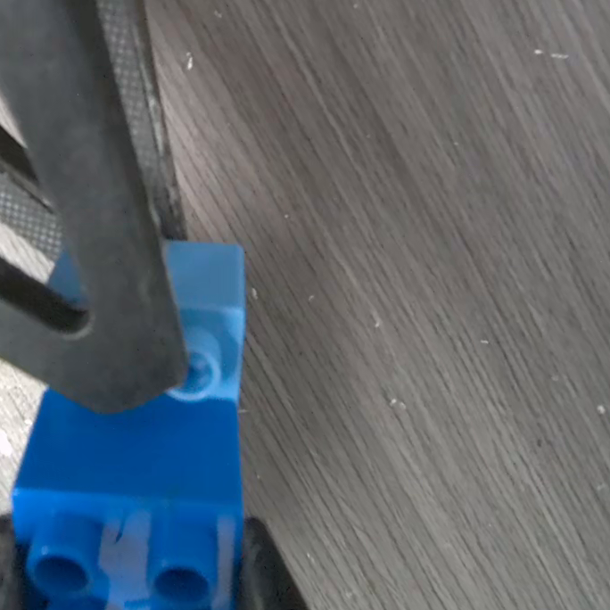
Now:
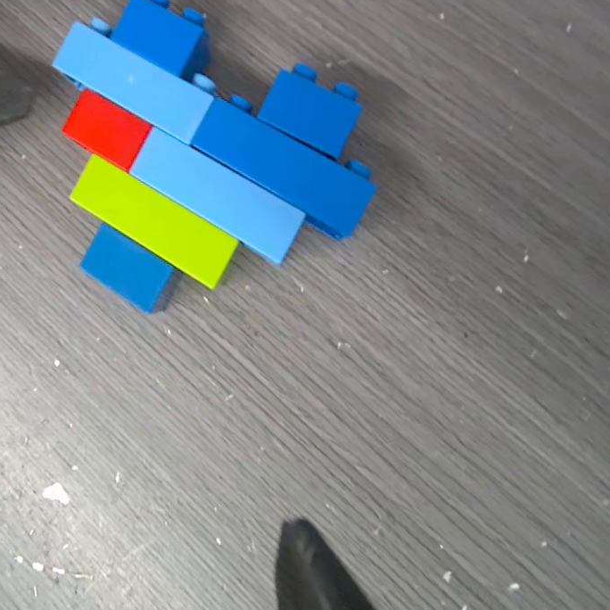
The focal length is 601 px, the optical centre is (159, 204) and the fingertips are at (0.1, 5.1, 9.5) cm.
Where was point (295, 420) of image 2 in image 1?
[309, 460]
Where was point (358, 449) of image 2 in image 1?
[367, 513]
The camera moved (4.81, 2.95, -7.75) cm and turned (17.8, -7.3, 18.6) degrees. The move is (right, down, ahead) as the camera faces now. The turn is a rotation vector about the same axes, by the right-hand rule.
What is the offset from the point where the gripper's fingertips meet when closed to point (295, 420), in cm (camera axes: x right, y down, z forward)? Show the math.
Match in image 1: (309, 460)
Lens distortion: small
Corrected for the turn = (309, 460) rotated by (-17.8, 7.3, -18.6) degrees = (564, 645)
Disparity in x = 564 - 295 = 269 px
Pixels from centre = 564 - 159 = 405 px
Depth = (focal length * move right - pixels from centre * move ahead) / disparity = (601 * 4.81 - 405 * (-7.75)) / 269 = (2890.81 - (-3138.75)) / 269 = 6029.56 / 269 = 22.4 cm
Right of the camera: about 5.1 cm
Down from the camera: about 7.5 cm
Offset = (right, down, depth) - fingertips = (5.1, 7.5, 22.4) - (0.1, 5.1, 9.5) = (5.0, 2.4, 12.9) cm
If I closed now, would that point be between the fingertips? no
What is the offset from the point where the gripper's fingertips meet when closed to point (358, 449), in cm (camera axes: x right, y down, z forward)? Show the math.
Match in image 1: (367, 513)
Lens distortion: small
Corrected for the turn = (367, 513) rotated by (-17.8, 7.3, -18.6) degrees = (675, 703)
Disparity in x = 675 - 358 = 317 px
Pixels from centre = 675 - 159 = 516 px
Depth = (focal length * move right - pixels from centre * move ahead) / disparity = (601 * 4.81 - 516 * (-7.75)) / 317 = (2890.81 - (-3999)) / 317 = 6889.81 / 317 = 21.7 cm
Right of the camera: about 7.2 cm
Down from the camera: about 8.3 cm
Offset = (right, down, depth) - fingertips = (7.2, 8.3, 21.7) - (0.1, 5.1, 9.5) = (7.1, 3.2, 12.2) cm
If I closed now, would that point be between the fingertips? no
